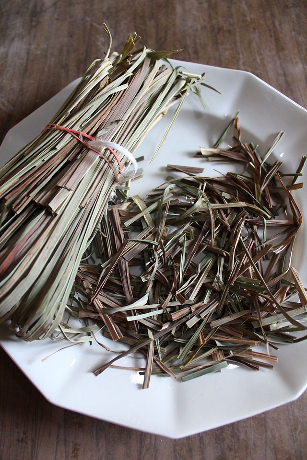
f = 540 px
### Of the two, the red rubber band and the spot at pixel (x=17, y=46), which is closest to the camera?
A: the spot at pixel (x=17, y=46)
B: the red rubber band
B

### Checking: how far is the spot at pixel (x=159, y=330) from my camera right now?
A: 20.1 centimetres
B: 10.4 centimetres
C: 38.6 centimetres
D: 74.5 centimetres
C

### Depth reading at the white plastic tie?
A: 38.1 centimetres
B: 78.7 centimetres
A

### Estimate the camera's range to the spot at pixel (x=88, y=297).
A: 39.4 centimetres
B: 21.0 centimetres
A

